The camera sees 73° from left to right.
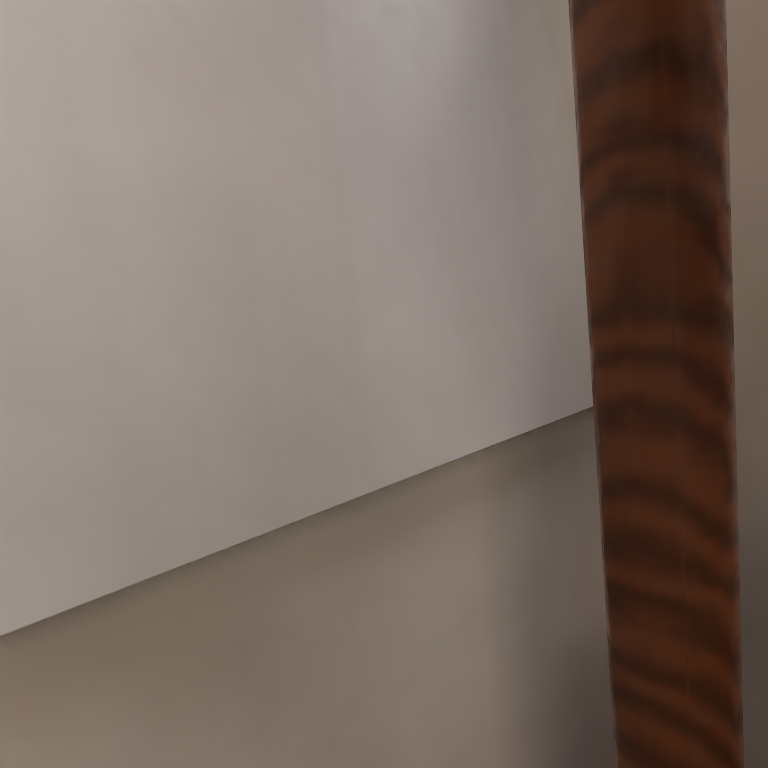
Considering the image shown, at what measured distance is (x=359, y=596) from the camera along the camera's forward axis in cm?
58.5

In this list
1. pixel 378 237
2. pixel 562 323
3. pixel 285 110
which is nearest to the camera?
pixel 285 110

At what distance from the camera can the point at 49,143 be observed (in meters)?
0.338

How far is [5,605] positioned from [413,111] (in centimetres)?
54.8

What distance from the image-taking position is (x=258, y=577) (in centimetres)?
50.4

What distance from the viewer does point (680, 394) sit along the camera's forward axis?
1.182 feet

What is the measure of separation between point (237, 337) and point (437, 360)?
0.773 ft

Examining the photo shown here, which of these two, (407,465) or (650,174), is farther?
(407,465)

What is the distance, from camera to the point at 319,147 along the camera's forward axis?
467 millimetres

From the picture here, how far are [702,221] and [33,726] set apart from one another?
0.607 meters

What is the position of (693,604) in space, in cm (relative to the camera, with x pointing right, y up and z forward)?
(22.9, -16.4, 38.2)

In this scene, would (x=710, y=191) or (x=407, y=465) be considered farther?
(x=407, y=465)

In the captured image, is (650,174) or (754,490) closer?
(650,174)

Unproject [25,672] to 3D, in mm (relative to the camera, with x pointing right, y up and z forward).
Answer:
(-269, -216, 386)

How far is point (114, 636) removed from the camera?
424 mm

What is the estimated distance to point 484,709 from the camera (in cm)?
74.2

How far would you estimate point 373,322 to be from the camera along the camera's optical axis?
51.6 cm

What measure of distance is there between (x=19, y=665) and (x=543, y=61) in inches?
33.31

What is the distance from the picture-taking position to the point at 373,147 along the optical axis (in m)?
0.506

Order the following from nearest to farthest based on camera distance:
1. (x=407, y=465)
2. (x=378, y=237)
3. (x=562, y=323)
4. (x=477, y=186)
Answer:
1. (x=378, y=237)
2. (x=407, y=465)
3. (x=477, y=186)
4. (x=562, y=323)

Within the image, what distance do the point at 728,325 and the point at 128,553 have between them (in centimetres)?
46.7

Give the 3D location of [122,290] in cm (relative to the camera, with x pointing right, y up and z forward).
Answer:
(-18.8, 6.7, 37.0)

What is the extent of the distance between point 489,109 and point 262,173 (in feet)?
1.068
